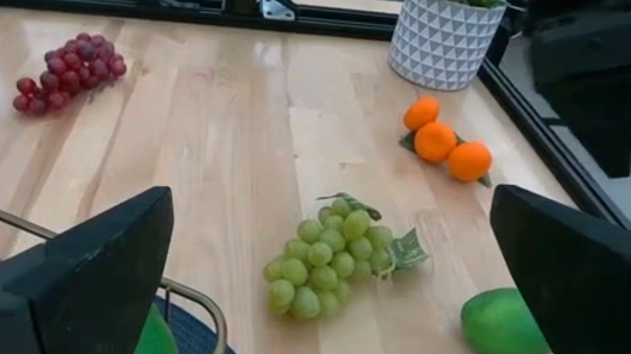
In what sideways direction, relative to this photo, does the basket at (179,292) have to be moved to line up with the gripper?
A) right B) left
A

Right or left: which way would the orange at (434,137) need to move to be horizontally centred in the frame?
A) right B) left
B

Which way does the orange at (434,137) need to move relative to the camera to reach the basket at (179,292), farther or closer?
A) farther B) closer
B

